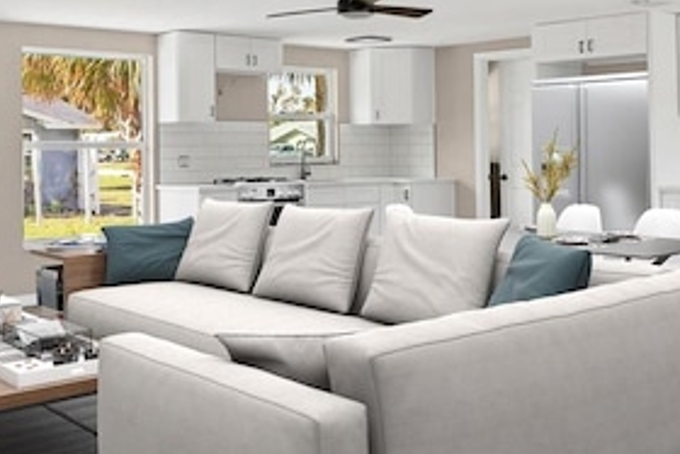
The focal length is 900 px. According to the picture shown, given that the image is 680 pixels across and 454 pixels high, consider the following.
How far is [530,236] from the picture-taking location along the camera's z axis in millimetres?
3665

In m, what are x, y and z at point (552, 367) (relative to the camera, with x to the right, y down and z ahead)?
(0.56, 0.37, 2.58)

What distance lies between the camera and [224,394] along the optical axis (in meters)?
2.24

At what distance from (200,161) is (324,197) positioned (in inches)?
50.0

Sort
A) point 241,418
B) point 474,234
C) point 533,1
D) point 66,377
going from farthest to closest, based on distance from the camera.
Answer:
point 533,1, point 474,234, point 66,377, point 241,418

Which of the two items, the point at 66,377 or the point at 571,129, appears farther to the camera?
the point at 571,129

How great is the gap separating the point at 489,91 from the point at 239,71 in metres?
2.66

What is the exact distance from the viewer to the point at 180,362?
2.41 m

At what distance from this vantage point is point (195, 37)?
7.55 meters

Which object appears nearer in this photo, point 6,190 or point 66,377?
point 66,377

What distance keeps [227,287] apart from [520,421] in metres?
2.54

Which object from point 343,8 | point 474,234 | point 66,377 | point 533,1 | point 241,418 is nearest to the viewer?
point 241,418

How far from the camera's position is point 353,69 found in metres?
9.38

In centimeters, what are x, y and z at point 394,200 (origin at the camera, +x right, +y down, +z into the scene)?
(52, -28, 910)

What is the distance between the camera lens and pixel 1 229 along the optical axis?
268 inches

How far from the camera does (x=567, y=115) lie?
7.51 meters

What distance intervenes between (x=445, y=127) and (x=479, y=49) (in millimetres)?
887

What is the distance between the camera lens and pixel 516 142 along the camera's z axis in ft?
30.1

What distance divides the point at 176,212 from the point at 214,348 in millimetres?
4119

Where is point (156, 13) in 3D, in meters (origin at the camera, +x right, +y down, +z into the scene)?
(-1.37, -1.60, 6.49)

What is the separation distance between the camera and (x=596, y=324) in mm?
2748

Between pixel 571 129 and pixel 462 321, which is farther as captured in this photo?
pixel 571 129

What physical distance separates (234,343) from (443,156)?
7.28m
